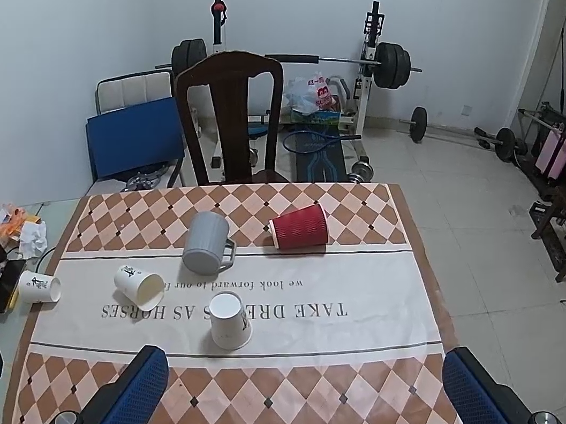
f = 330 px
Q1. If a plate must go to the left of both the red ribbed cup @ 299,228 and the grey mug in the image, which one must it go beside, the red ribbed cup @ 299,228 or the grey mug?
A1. the grey mug

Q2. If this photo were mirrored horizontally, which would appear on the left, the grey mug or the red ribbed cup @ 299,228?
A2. the red ribbed cup

